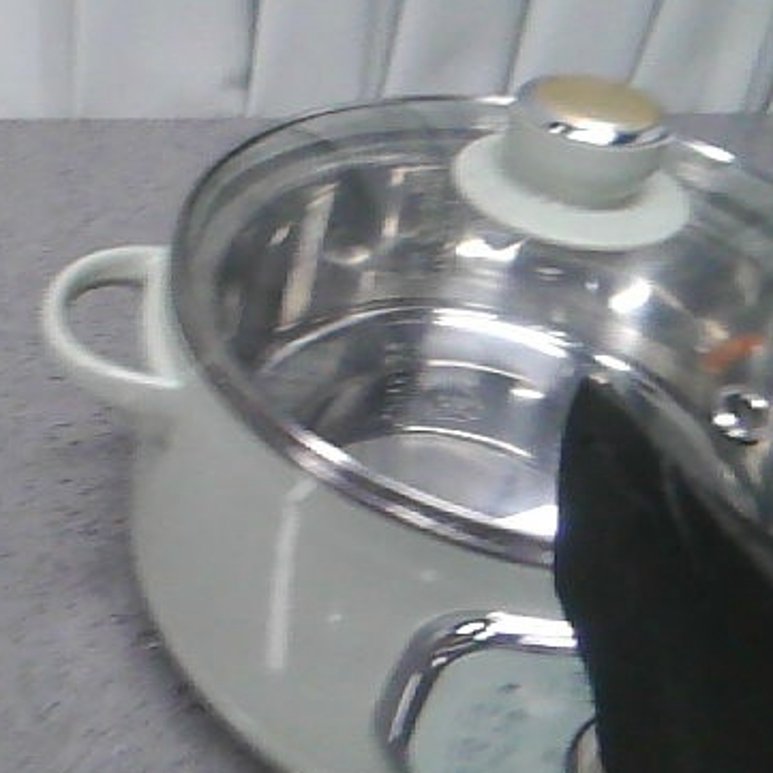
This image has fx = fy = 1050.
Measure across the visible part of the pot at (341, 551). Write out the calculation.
True size ≈ 26.9 cm
Edges: (197, 685), (709, 147)
Apparent size = √((709 - 197)² + (685 - 147)²) = 743 px
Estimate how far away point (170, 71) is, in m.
0.682
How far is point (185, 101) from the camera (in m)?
0.698
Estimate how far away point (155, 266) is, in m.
0.338
